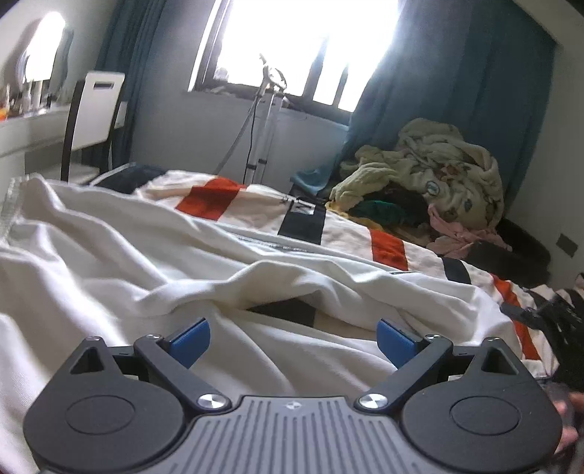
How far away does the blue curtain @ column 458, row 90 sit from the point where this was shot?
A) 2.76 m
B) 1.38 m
B
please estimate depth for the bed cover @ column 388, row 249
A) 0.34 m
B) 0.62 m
B
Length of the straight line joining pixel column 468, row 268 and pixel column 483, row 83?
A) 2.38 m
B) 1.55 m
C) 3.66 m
B
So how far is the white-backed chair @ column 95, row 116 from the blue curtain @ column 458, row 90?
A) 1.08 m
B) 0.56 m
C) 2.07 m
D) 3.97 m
C
